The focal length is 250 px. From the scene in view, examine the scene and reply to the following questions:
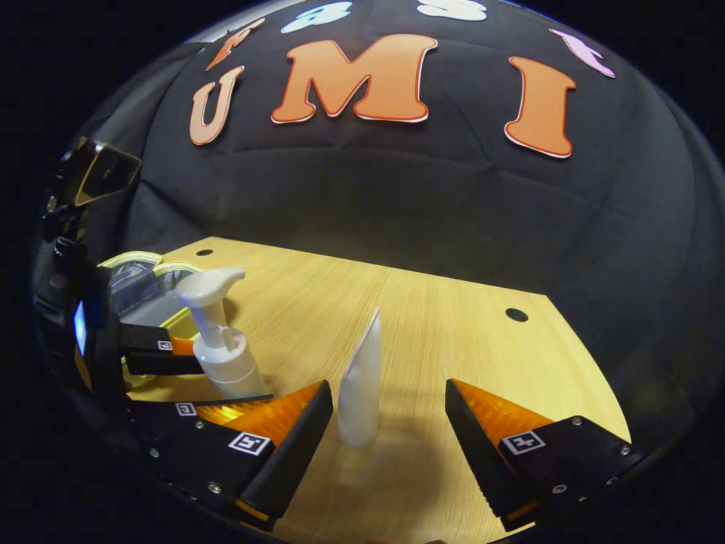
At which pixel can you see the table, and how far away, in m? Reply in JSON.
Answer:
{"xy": [429, 332], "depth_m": 0.365}

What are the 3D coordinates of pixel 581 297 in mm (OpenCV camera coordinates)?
(579, 71, 443)

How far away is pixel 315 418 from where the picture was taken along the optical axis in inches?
4.29

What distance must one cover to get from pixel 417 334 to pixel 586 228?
1.530 feet

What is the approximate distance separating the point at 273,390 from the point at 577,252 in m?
0.655

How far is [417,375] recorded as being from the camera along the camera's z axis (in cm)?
28.0

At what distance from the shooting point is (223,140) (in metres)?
0.492

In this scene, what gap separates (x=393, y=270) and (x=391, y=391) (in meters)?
0.360

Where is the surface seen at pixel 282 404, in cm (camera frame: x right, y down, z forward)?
(-4.7, 8.2, 11.1)

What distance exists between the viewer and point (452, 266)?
0.531 meters

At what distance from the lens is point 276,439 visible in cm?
7.6

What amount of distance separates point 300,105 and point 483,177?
42.9 centimetres

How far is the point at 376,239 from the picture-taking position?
0.550 metres

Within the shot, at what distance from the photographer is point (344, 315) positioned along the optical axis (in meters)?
0.401

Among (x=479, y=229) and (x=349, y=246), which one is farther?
(x=349, y=246)

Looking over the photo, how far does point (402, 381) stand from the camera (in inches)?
10.58

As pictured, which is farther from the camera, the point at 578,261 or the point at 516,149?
the point at 578,261

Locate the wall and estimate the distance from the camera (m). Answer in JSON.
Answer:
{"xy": [392, 220], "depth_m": 0.510}

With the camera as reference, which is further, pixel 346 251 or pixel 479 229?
pixel 346 251
